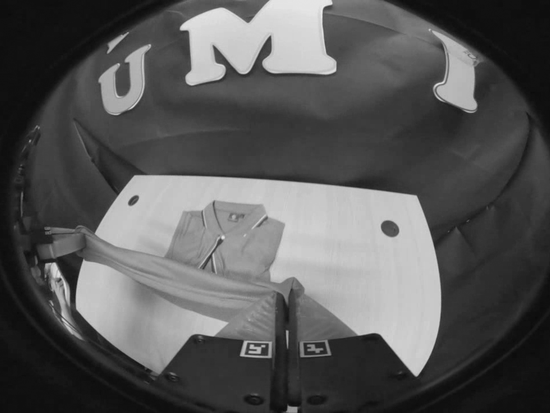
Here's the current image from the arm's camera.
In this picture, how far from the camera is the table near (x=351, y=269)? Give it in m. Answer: 0.345 m
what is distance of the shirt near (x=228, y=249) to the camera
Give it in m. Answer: 0.399 m
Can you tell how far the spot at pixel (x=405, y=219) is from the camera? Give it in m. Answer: 0.415 m
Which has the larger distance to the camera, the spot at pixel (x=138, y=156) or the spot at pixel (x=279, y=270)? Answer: The spot at pixel (x=138, y=156)
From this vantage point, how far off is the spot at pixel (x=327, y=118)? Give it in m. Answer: 0.350 m
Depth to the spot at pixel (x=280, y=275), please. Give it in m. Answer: 0.355 m
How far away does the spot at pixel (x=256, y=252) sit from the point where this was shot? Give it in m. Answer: 0.389 m
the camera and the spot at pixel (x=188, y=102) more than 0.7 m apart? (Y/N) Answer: N
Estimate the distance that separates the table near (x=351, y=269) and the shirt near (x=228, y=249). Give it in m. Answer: 0.275 m
